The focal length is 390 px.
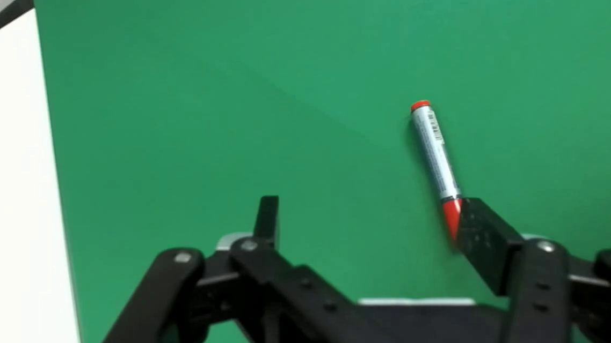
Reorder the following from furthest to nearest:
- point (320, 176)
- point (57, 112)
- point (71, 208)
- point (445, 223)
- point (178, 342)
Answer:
point (57, 112) → point (71, 208) → point (320, 176) → point (445, 223) → point (178, 342)

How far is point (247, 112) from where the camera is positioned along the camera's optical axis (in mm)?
416

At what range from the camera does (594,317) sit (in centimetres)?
11.7

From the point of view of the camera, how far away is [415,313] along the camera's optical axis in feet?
0.307

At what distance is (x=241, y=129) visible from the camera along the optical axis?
1.352ft

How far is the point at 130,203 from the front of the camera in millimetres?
430

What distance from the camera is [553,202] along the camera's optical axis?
11.97 inches

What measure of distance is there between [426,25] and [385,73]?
6.2cm

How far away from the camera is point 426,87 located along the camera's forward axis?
365 mm

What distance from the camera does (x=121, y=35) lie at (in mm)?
511

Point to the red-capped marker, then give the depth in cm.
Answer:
[437,154], 33.4 cm

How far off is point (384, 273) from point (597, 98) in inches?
8.67

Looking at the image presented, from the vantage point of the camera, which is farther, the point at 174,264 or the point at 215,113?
the point at 215,113

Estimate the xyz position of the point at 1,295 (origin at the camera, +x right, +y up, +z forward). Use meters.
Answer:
(-0.350, -0.143, 0.448)

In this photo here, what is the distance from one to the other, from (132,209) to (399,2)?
0.356m

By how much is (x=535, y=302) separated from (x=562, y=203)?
258mm

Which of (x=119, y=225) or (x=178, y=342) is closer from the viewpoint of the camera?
(x=178, y=342)

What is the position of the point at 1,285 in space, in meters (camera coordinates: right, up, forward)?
(-0.353, -0.133, 0.453)
